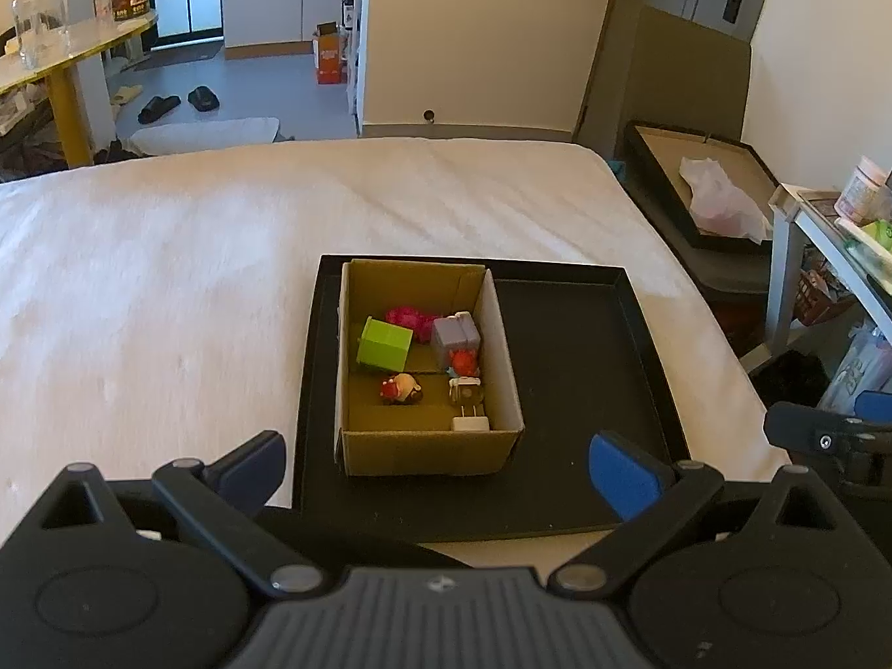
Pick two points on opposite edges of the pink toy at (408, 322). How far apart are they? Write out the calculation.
Physical size ≈ 5.1 cm
Opposite edges: (386, 313), (431, 331)
Size in pixels = √((431 - 386)² + (331 - 313)²) = 48 px
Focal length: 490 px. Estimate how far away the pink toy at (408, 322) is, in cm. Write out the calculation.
Depth = focal length × physical size / size in pixels = 490 × 5.1 / 48 = 52.1 cm
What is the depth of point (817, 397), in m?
0.755
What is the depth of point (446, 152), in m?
0.836
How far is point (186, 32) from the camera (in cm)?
246.0
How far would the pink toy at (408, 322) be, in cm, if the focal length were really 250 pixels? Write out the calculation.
Depth = focal length × physical size / size in pixels = 250 × 5.1 / 48 = 26.6 cm
